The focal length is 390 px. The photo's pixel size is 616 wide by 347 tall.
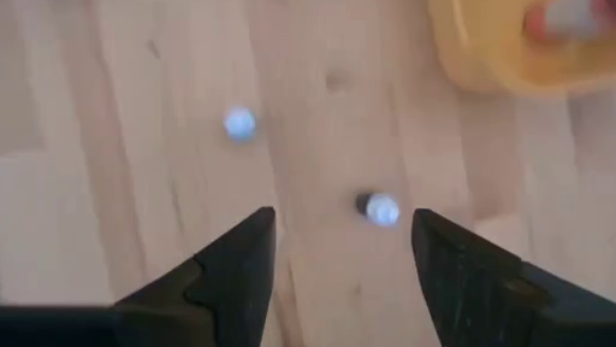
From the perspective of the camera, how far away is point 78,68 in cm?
24.4

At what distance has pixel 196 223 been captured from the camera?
10.12 inches

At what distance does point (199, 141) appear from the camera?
0.26m

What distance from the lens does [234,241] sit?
78 millimetres

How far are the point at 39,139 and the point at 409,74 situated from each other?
0.819 feet

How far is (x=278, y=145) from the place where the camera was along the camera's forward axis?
265 mm

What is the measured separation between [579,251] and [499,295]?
308 mm

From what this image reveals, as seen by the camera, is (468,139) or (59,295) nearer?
(59,295)

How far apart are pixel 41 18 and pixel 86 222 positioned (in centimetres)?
13.0

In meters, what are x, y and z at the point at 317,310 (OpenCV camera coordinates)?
(0.006, 0.095, 0.274)

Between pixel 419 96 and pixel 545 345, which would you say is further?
pixel 419 96

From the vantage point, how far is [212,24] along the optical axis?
0.25 meters

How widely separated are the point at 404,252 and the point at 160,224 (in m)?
0.17

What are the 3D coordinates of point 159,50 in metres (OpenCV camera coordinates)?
(-0.097, -0.080, 0.250)

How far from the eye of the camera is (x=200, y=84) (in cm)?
25.5

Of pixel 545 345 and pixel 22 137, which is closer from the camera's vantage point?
pixel 545 345

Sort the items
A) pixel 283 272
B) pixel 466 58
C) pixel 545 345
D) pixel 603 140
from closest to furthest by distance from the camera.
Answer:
pixel 545 345 → pixel 466 58 → pixel 283 272 → pixel 603 140

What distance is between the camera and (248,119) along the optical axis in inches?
9.03

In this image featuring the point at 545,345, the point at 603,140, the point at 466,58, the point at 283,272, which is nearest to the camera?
the point at 545,345

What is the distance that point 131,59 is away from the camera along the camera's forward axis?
9.77 inches

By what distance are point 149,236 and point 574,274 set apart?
0.32 metres

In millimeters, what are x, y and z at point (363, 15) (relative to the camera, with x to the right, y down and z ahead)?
(39, -111, 269)

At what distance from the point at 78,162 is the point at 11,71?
0.07 m
